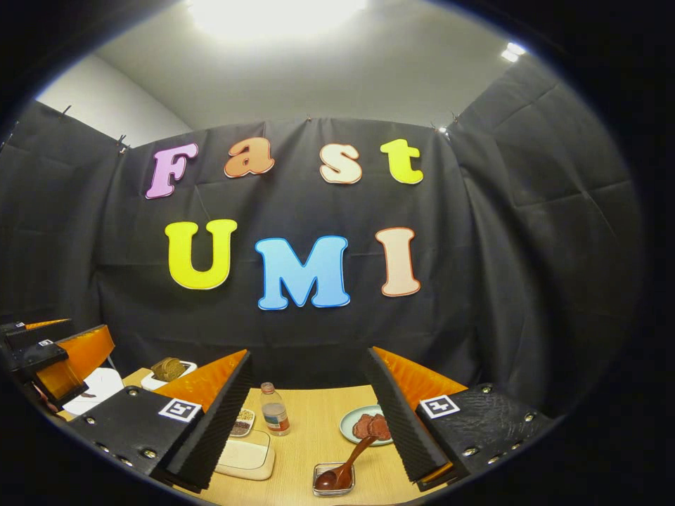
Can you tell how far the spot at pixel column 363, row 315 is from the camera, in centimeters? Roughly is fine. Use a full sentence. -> In camera coordinates, the spot at pixel column 363, row 315 has a depth of 84 centimeters.
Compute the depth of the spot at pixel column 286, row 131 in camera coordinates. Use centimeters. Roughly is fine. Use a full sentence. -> Relative to the camera, the spot at pixel column 286, row 131 sits at a depth of 94 centimeters.
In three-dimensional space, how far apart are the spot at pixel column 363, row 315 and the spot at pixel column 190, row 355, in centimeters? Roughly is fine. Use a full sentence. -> Going straight from the spot at pixel column 363, row 315 to the spot at pixel column 190, row 355 covers 74 centimeters.
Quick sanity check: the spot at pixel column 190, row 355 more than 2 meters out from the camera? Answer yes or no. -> no
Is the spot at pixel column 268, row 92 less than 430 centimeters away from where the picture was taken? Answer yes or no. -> yes
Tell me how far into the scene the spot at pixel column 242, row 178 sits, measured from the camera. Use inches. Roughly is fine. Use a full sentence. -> The camera sees the spot at pixel column 242, row 178 at a depth of 34 inches.
